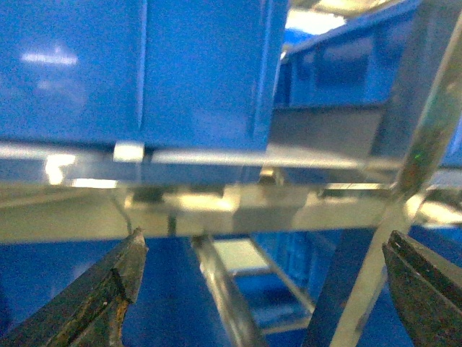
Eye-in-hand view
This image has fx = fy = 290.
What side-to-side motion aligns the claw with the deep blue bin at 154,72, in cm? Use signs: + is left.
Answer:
7
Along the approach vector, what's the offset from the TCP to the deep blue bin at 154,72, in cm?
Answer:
16
